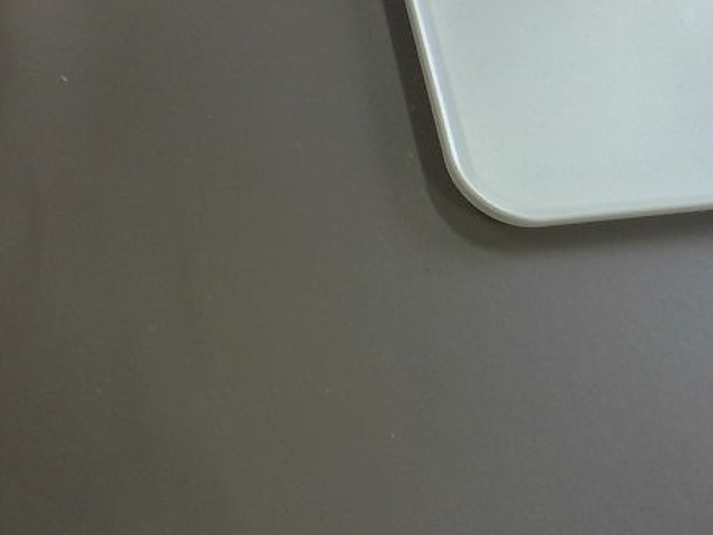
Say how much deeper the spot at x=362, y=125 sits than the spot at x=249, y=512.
72 millimeters

